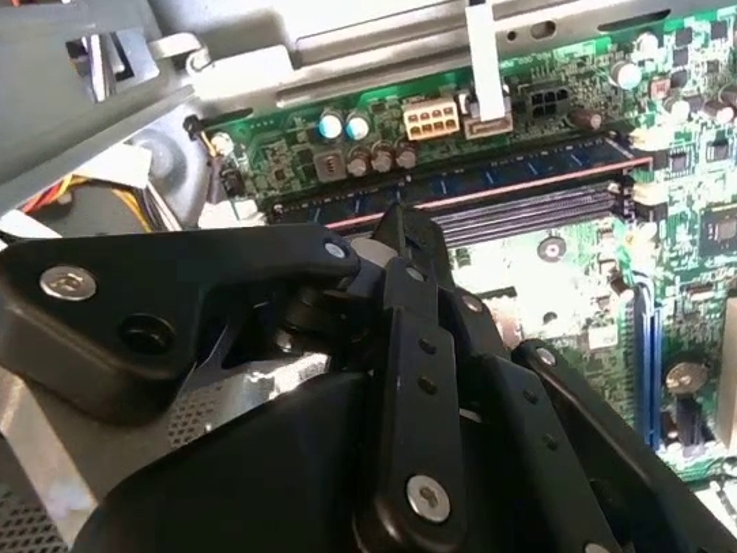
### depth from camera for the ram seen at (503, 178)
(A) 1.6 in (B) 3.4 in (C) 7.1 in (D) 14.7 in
C

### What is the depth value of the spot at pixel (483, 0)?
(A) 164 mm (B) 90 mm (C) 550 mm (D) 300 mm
A

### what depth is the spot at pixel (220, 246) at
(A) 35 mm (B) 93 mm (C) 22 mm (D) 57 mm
B

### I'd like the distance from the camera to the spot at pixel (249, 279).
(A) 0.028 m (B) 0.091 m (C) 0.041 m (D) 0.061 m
B

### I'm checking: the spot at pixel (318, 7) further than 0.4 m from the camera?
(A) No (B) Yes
A

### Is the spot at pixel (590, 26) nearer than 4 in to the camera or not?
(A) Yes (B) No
B

